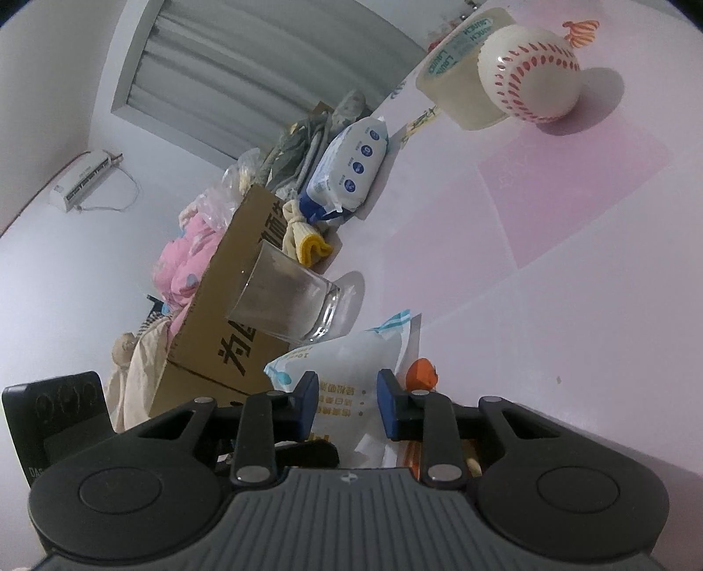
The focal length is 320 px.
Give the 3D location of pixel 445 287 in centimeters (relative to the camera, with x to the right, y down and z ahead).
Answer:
(4.9, -0.7, 16.6)

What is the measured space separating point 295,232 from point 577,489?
0.342 metres

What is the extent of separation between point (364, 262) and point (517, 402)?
0.598ft

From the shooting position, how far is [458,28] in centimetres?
18.9

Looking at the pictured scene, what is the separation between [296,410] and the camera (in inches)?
3.67

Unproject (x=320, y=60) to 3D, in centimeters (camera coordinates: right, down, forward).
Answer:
(-25.8, -202.9, 222.0)

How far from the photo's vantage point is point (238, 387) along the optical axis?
0.895 feet

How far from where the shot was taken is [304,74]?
7.625ft

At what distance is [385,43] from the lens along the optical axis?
2069 millimetres

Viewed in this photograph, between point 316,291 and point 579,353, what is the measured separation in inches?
8.14

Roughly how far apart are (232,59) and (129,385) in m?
2.892

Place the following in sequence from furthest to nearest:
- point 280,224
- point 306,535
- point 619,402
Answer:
point 280,224
point 619,402
point 306,535

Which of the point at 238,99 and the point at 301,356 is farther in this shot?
the point at 238,99

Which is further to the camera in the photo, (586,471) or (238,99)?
(238,99)

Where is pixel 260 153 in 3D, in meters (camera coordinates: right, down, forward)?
(-0.323, -0.527, 1.065)

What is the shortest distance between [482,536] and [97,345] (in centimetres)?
269.6

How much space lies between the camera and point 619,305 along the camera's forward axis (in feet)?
0.268

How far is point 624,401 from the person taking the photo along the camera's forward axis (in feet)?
0.224

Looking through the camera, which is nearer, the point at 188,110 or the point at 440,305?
the point at 440,305

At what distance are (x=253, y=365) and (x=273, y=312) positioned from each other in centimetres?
7.1

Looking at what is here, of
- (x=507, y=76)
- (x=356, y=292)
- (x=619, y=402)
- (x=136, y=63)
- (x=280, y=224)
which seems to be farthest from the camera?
(x=136, y=63)

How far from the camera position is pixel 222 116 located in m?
2.627

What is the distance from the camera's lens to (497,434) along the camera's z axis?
68mm
